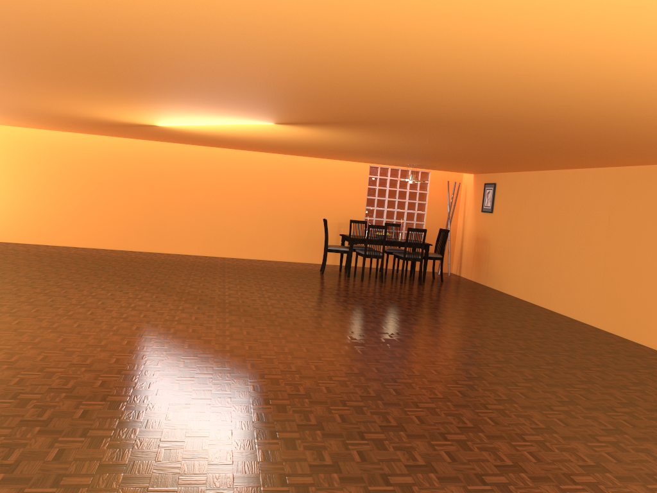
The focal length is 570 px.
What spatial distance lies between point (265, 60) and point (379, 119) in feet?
5.51

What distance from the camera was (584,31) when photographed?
1780 mm

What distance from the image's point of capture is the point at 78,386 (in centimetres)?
304

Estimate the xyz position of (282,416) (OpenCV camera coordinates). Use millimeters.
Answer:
(-233, 864, 2887)

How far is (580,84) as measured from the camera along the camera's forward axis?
2.48 metres

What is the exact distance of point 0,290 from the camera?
5.23m

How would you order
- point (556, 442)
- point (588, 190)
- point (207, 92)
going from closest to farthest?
point (556, 442), point (207, 92), point (588, 190)

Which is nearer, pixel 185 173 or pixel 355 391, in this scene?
pixel 355 391

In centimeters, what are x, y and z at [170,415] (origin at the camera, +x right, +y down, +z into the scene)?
(-77, 83, 278)

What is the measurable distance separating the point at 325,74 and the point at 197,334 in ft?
7.84

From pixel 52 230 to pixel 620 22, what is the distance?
8.71m

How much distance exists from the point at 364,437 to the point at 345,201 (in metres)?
6.96

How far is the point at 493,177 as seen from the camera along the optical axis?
28.5ft

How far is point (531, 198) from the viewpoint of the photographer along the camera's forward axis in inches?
298

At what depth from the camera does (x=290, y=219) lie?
9360mm

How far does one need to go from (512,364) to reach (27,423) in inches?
128

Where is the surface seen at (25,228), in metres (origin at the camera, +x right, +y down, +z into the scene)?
(-4.61, -0.28, 8.65)

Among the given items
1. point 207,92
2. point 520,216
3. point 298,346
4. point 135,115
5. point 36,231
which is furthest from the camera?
point 36,231

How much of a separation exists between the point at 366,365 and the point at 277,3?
269 cm

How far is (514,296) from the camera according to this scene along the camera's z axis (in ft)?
25.6

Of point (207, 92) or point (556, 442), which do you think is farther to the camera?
point (207, 92)

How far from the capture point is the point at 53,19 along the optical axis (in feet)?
7.24

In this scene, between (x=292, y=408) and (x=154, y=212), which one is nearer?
(x=292, y=408)
